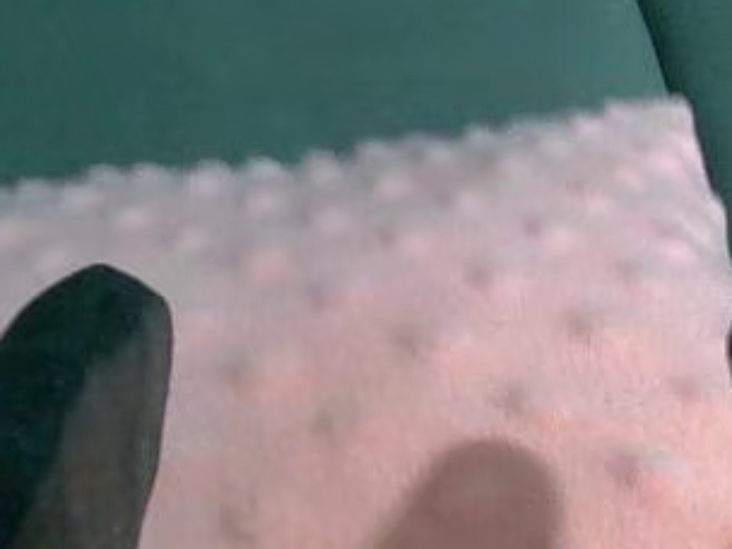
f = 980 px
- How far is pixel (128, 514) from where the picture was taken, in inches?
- 3.6 inches.
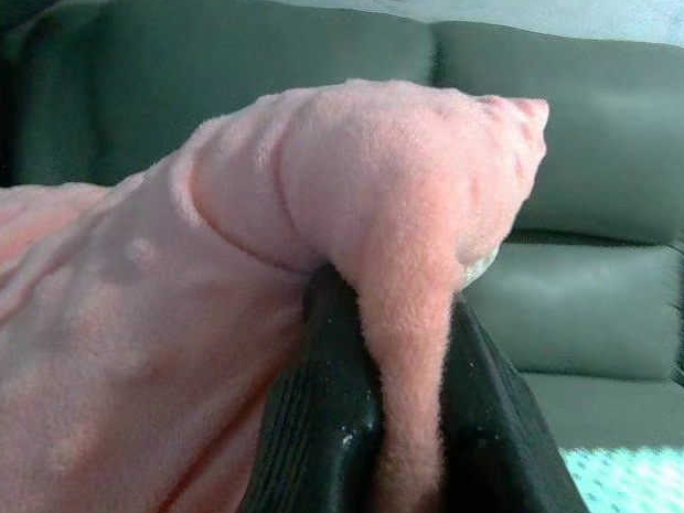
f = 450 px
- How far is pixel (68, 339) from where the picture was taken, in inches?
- 3.6 inches.
